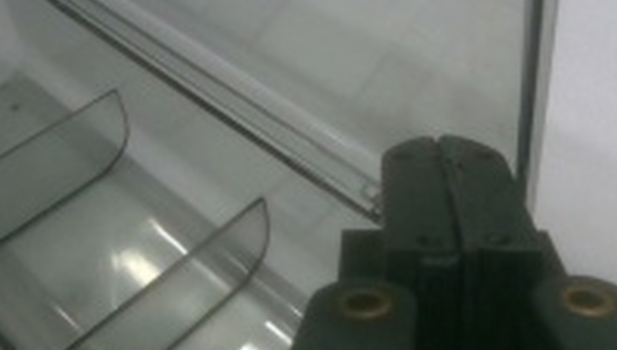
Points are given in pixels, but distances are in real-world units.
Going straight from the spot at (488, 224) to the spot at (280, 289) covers 10 centimetres.
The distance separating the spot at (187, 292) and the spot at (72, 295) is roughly 3 centimetres.
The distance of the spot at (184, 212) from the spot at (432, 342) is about 12 centimetres.
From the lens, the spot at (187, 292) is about 17 centimetres away.
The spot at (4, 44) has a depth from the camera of 25 centimetres.
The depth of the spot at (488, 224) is 8 centimetres.
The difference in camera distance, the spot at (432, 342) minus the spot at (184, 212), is -11 centimetres.
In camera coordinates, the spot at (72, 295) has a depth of 18 centimetres.
